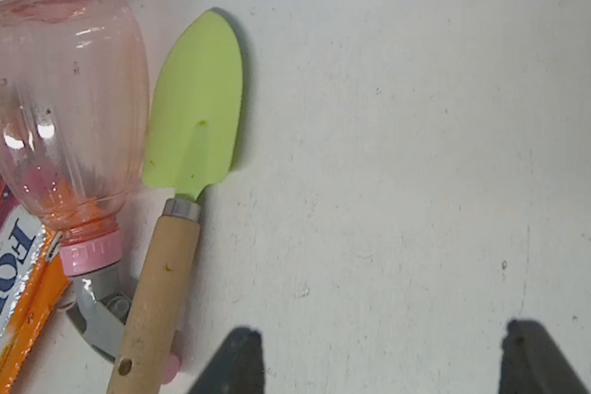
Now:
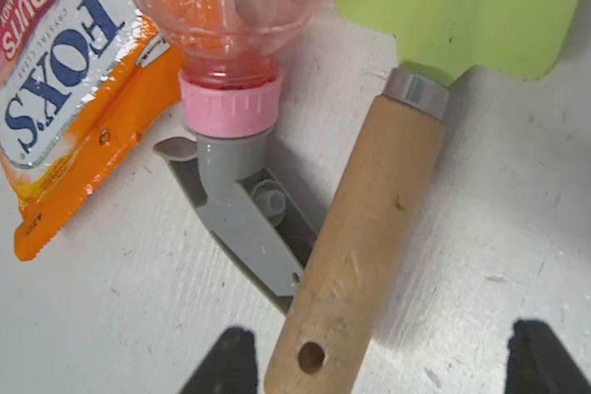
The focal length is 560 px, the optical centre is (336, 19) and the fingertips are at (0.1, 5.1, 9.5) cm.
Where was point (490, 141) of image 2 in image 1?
[223, 224]
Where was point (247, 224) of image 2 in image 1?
[108, 327]
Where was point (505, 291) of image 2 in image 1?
[241, 305]
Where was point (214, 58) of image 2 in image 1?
[73, 224]
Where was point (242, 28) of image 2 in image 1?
[80, 203]
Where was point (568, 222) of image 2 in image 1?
[260, 250]
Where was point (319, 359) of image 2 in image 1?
[129, 366]
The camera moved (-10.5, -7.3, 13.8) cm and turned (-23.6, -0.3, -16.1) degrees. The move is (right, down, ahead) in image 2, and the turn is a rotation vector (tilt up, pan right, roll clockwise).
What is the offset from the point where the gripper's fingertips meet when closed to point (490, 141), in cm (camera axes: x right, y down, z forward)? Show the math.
Same point in image 1: (223, 224)
Lens distortion: small
Corrected for the turn = (223, 224) rotated by (23.6, 0.3, 16.1) degrees = (213, -49)
Disparity in x = 213 - 490 = -277 px
Pixels from centre = 213 - 336 = -123 px
Depth = (focal length * move right - pixels from centre * move ahead) / disparity = (560 * (-10.5) - (-123) * 13.8) / (-277) = (-5880 - (-1697.4)) / (-277) = -4182.6 / (-277) = 15.1 cm
Right of the camera: about 4.1 cm
Down from the camera: about 3.1 cm
From the fingertips = (right, down, depth) - fingertips = (4.1, 3.1, 15.1) - (0.1, 5.1, 9.5) = (4.0, -2.0, 5.6) cm
Would the fingertips close on that exact spot? no
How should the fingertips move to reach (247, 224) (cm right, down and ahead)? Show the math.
Same point in image 1: (108, 327)
Lens distortion: small
Corrected for the turn = (108, 327) rotated by (23.6, 0.3, 16.1) degrees = (96, 8)
Disparity in y = 8 - 224 = -216 px
Pixels from centre = 8 - 19 = -11 px
Depth = (focal length * move down - pixels from centre * move ahead) / disparity = (560 * (-7.3) - (-11) * 13.8) / (-216) = (-4088 - (-151.8)) / (-216) = -3936.2 / (-216) = 18.2 cm
Right of the camera: about -2.9 cm
Down from the camera: about 6.2 cm
From the fingertips = (right, down, depth) - fingertips = (-2.9, 6.2, 18.2) - (0.1, 5.1, 9.5) = (-3.0, 1.1, 8.7) cm
Would the fingertips close on that exact spot? no
